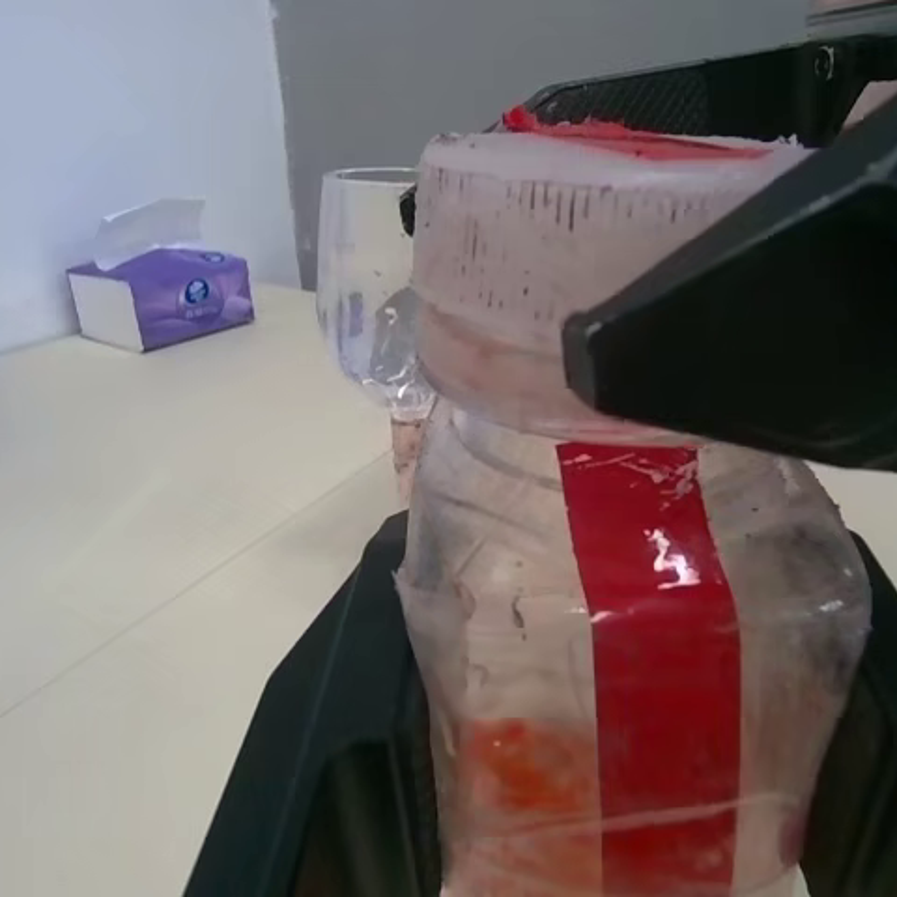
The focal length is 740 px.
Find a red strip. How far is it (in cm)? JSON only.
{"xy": [656, 589], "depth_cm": 5.7}
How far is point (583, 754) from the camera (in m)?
0.060
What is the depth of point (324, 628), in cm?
6.8
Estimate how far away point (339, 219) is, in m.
0.254
